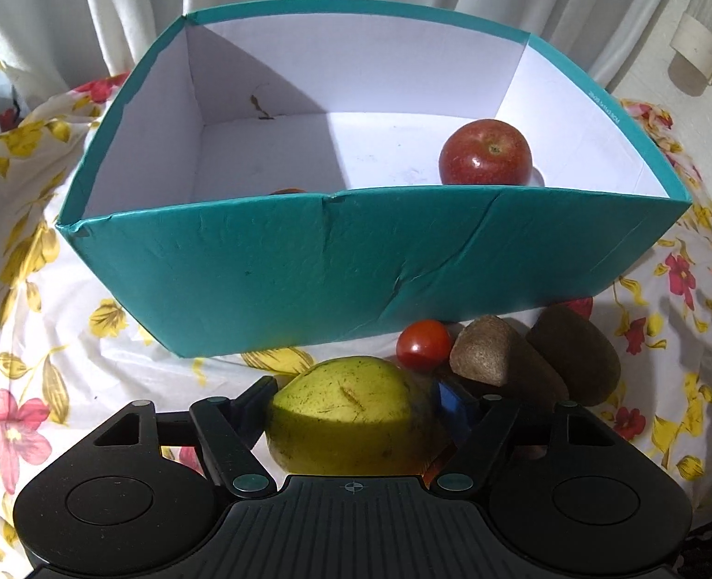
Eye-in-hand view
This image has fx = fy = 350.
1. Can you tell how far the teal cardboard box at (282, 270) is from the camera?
10.6 centimetres
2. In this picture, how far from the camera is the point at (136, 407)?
8.3 centimetres
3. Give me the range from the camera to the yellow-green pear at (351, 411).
10.3 centimetres
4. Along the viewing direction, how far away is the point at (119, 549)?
3.4 centimetres
